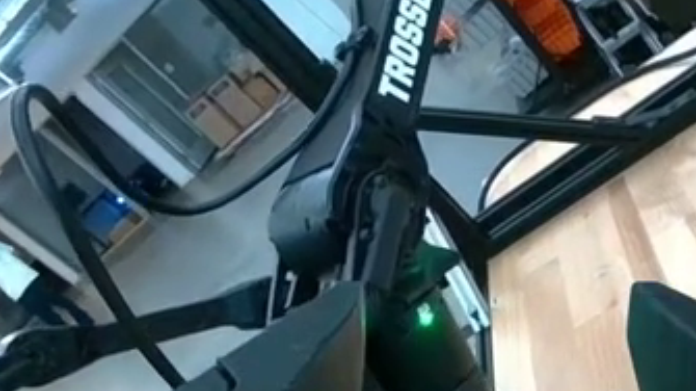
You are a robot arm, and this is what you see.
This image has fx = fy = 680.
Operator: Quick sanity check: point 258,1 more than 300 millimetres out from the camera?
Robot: Yes.
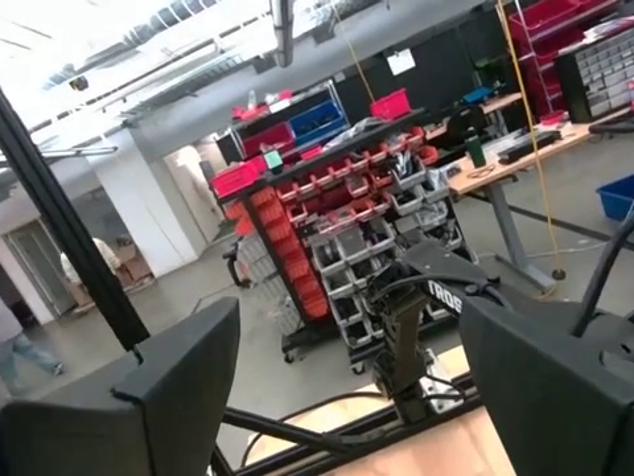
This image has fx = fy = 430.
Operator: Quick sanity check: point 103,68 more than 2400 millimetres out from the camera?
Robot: Yes.
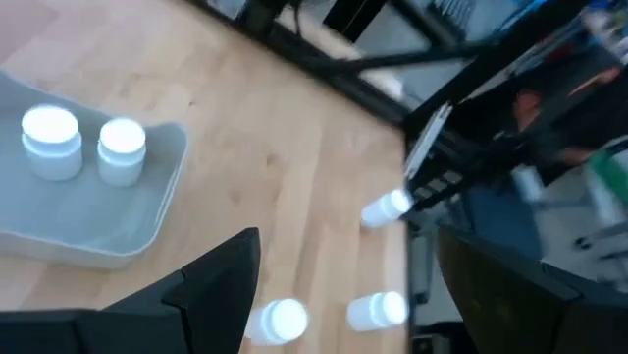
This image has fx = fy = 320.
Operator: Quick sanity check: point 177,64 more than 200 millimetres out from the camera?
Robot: Yes.
